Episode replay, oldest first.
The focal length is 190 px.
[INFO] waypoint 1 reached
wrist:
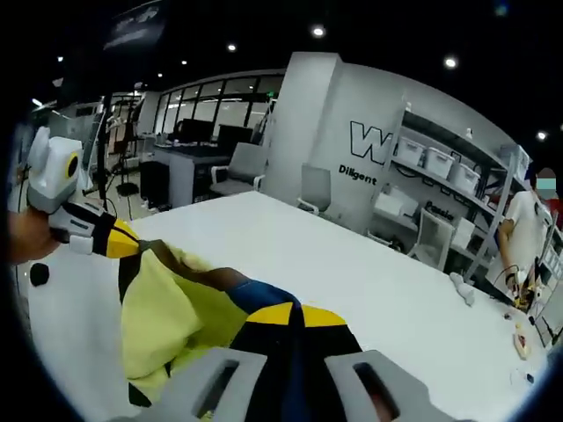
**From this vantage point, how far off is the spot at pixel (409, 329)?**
0.3 m.

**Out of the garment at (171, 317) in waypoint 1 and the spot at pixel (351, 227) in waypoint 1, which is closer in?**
The garment at (171, 317) in waypoint 1.

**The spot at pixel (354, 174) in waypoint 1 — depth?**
2.3 m.

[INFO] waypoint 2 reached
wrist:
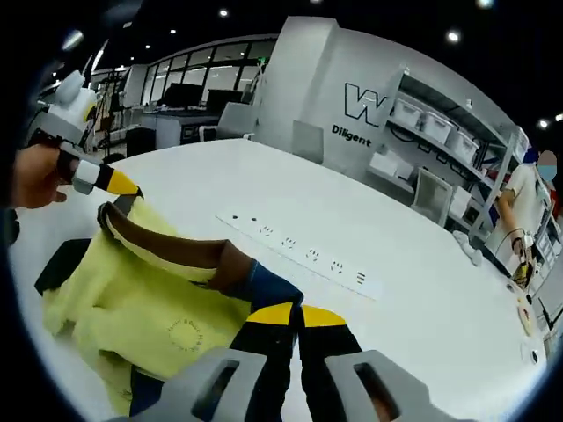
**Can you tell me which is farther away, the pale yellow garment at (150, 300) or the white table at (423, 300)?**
The white table.

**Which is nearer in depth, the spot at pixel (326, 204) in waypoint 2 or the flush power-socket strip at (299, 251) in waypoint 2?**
The flush power-socket strip at (299, 251) in waypoint 2.

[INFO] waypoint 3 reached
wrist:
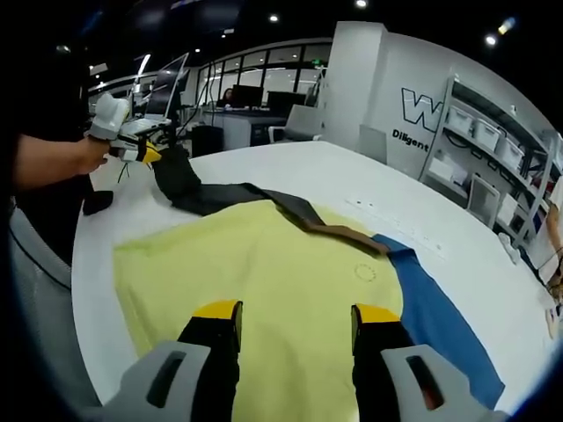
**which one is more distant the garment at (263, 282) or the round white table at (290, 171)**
The round white table.

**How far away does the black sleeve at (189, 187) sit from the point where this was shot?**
0.3 m.

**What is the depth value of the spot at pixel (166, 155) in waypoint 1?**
1.9 m.

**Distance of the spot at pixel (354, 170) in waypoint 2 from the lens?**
2.3 m.

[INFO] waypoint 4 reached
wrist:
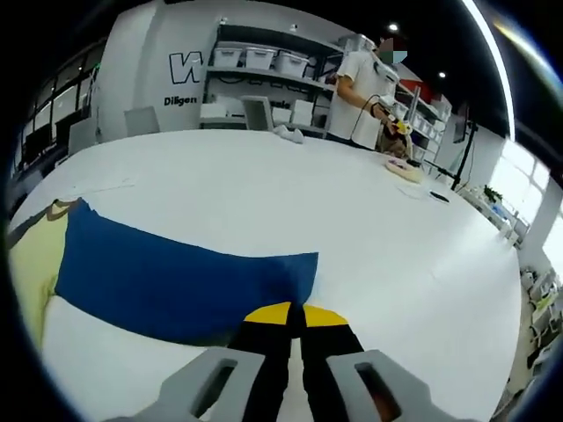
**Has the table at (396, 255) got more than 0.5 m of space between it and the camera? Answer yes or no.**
No.

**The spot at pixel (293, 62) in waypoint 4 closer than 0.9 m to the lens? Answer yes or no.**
No.

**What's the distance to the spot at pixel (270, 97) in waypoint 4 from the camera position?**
2.1 m.

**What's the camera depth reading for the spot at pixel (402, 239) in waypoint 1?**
2.1 m.

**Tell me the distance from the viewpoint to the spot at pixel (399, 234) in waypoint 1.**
2.1 m.

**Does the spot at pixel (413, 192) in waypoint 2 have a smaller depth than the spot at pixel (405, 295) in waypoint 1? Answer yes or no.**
No.

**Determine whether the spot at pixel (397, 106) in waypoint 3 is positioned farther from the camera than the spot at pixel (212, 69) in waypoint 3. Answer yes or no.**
No.

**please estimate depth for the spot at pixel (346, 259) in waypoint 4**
0.2 m.

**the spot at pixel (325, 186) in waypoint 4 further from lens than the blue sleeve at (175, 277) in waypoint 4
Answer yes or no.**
Yes.

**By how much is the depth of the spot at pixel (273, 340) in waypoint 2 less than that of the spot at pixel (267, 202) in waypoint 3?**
0.3 m.

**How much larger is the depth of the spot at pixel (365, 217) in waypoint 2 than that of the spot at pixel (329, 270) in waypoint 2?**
0.2 m.

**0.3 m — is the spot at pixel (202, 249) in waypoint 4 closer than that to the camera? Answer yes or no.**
Yes.

